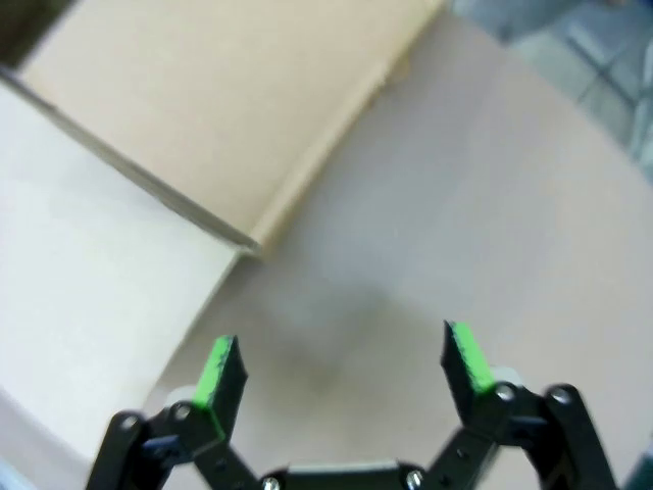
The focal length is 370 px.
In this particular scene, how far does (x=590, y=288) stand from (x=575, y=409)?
250 mm

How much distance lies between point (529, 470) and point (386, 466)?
0.294 meters

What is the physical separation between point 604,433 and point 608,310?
0.429 ft

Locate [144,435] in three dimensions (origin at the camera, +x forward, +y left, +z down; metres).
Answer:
(0.087, 0.051, 0.051)

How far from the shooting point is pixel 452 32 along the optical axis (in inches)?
10.47

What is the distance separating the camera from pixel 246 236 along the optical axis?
0.468 ft

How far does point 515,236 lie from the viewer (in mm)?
264

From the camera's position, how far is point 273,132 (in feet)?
0.453

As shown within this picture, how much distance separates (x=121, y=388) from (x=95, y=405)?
1.7cm

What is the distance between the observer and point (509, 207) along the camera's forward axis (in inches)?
10.41

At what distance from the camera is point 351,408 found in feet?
0.832

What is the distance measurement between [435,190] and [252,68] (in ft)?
0.558

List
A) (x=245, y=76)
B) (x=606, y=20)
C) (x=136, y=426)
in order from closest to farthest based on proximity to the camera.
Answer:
(x=136, y=426) → (x=245, y=76) → (x=606, y=20)

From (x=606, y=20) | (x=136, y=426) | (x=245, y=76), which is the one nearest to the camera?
(x=136, y=426)

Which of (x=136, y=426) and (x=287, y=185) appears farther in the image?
(x=287, y=185)

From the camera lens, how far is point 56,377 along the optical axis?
12.6 centimetres

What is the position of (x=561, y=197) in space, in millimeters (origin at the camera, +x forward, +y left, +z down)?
(269, -198, -47)

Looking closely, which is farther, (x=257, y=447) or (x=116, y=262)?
(x=257, y=447)

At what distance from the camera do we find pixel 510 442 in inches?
3.59

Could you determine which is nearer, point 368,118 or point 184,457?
point 184,457

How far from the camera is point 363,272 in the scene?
25.5cm

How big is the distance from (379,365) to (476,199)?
0.142 metres

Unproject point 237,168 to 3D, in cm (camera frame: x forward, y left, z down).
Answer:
(13.5, 3.4, -3.2)
